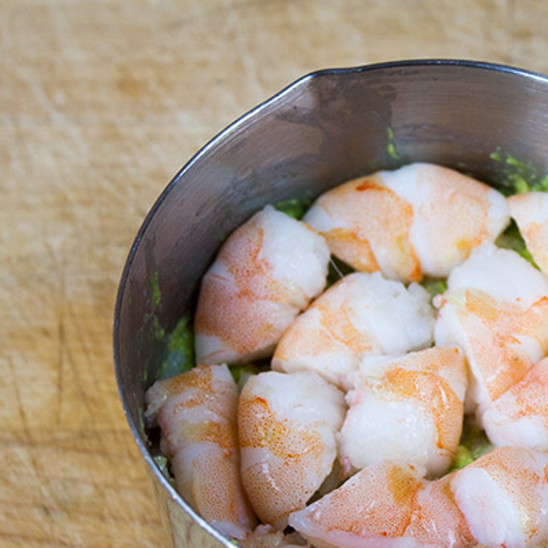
**Question:** In this picture, how far from the camera is the cooked shrimp located at (408, 220)? Use inches. No need to be exact.
**Answer:** 12 in.

**Question:** Does the gap between the lens and pixel (145, 70) exceed 30 in?
**Answer:** No.

**Question:** How much distance separates the camera from the shrimp pile? Use inches. No need to be exact.
**Answer:** 11 in.

**Question:** Tell me how far into the scene pixel (482, 311) sits, measured from the camera. Use inches. No need to be exact.
**Answer:** 11 in.

**Question:** camera to pixel (501, 431) distance pls
Use inches. No need to be exact.
**Answer:** 11 in.

**Question:** Need depth of pixel (48, 303) from the camera. Use inches. No need to be exact.
**Answer:** 12 in.

